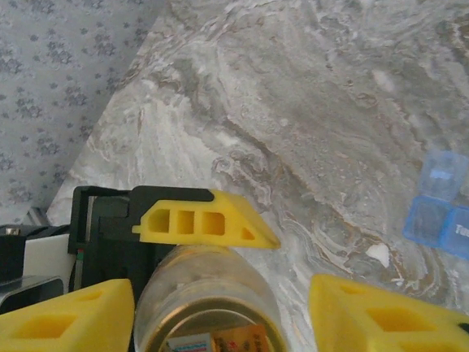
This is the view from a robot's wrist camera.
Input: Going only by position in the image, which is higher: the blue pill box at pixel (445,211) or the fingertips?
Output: The blue pill box at pixel (445,211) is higher in the image.
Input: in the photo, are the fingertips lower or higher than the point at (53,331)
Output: The fingertips are higher in the photo.
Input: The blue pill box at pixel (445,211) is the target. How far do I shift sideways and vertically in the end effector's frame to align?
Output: To line the gripper up with the blue pill box at pixel (445,211) in its own frame, it should move 18.5 cm to the right and 6.7 cm down.
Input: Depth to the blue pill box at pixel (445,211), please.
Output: Relative to the camera, the blue pill box at pixel (445,211) sits at a depth of 25.6 cm.
